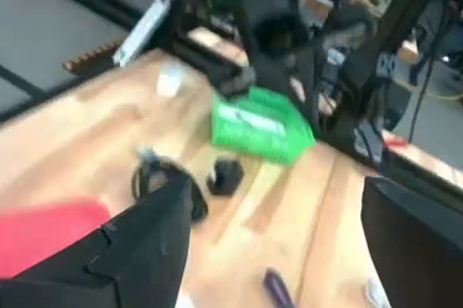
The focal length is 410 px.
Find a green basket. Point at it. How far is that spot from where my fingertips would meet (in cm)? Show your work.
Where the fingertips would meet: at (285, 196), depth: about 10.9 cm
Green basket: at (275, 139), depth: about 57.0 cm
Ahead = object depth - fingertip depth = 57.0 - 10.9 = 46.1 cm
Right of the fingertips: about 3.0 cm
Down from the fingertips: about -0.3 cm
Distance = sqrt(ahead^2 + right^2 + down^2) = sqrt(46.1^2 + 3.0^2 + (-0.3)^2) = 46.2 cm
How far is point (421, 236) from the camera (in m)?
0.075
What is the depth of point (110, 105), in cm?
55.7
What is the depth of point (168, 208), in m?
0.084
